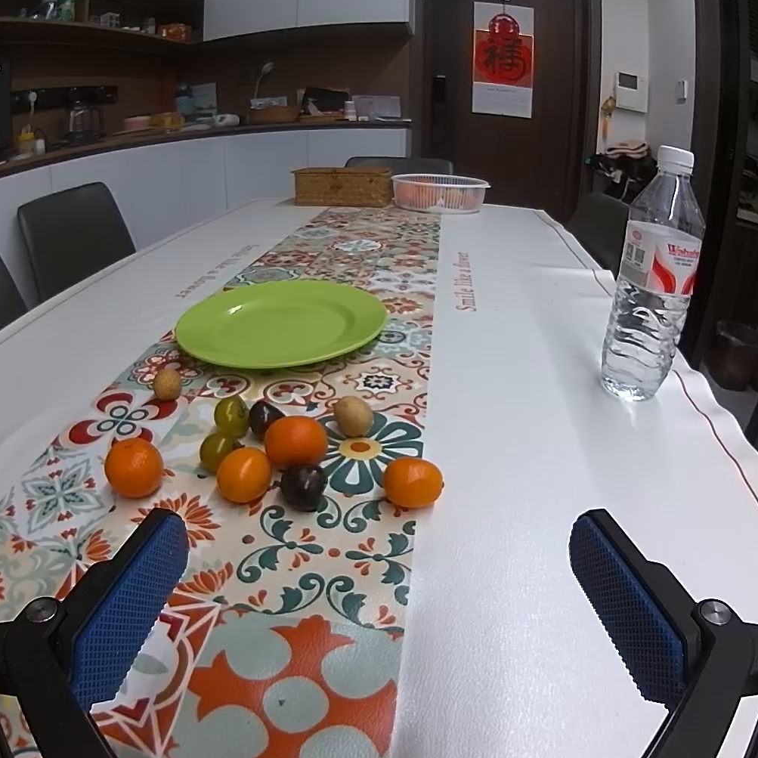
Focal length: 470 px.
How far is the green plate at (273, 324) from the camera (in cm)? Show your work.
Real size ~ 21.5 cm
Edge pixels: (176, 338), (386, 310)
Apparent size = sqrt((386 - 176)**2 + (338 - 310)**2) = 212 px
Distance = focal length * real size / apparent size = 470 * 21.5 / 212 = 47.7 cm
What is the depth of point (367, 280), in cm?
62.9
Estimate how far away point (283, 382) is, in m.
0.396
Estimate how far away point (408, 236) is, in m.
0.872
